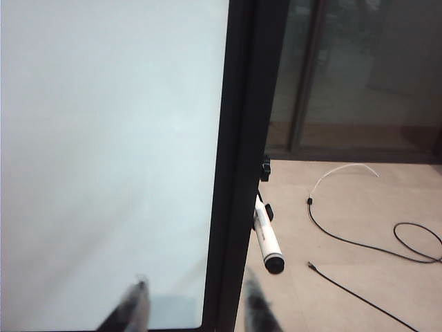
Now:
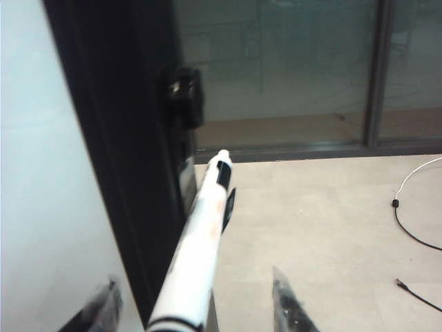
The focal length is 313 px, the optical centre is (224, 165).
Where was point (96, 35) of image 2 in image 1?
[250, 150]
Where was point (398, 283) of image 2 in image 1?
[309, 265]
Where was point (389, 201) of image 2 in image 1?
[305, 199]
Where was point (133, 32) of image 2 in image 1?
[264, 151]
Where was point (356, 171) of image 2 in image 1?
[280, 172]
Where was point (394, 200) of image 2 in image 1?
[309, 199]
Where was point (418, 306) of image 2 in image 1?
[323, 282]
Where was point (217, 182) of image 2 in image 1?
[260, 201]
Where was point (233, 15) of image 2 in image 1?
hidden
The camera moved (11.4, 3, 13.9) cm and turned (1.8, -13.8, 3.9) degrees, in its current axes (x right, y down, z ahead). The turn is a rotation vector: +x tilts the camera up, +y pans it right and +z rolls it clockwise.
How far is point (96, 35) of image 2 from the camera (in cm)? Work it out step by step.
In image 1: (250, 150)
Lens distortion: small
Without the rotation = (250, 150) rotated by (-1.8, 13.8, -3.9) degrees = (328, 155)
Parallax in x = 328 - 96 = 232 px
Pixels from centre = 328 - 224 = 104 px
Depth = (focal length * move right - pixels from centre * move ahead) / parallax = (313 * 11.4 - 104 * 13.9) / 232 = (3568.2 - 1445.6) / 232 = 2122.6 / 232 = 9.1 cm
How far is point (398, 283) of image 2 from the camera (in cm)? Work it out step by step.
In image 1: (309, 265)
Lens distortion: small
Without the rotation = (309, 265) rotated by (-1.8, 13.8, -3.9) degrees = (407, 278)
Parallax in x = 407 - 398 = 9 px, too small to triangulate
Depth by eye: about 107.8 cm
